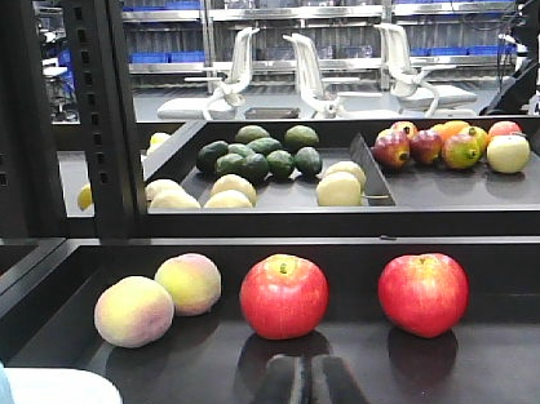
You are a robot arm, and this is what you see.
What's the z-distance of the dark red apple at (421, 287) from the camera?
26.6 in.
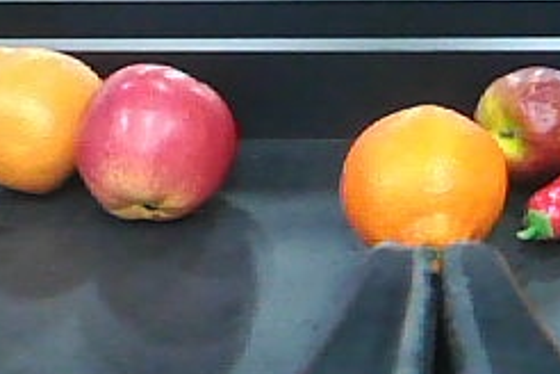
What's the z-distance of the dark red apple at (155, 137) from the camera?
26.1 in.
